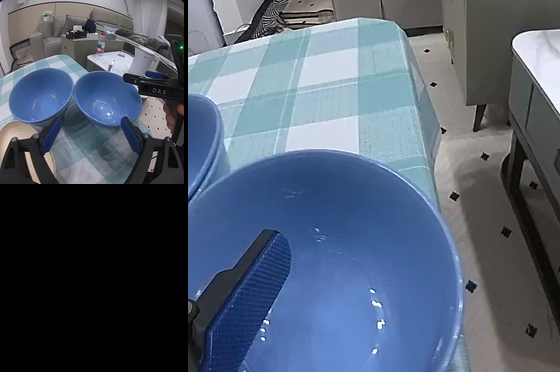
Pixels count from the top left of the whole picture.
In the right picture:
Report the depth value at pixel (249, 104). ~0.419 metres
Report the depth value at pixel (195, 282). ~0.197 metres
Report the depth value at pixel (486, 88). ~0.789 metres
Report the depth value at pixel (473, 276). ~0.709 metres
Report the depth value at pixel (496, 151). ~0.897 metres
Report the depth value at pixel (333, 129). ~0.360 metres
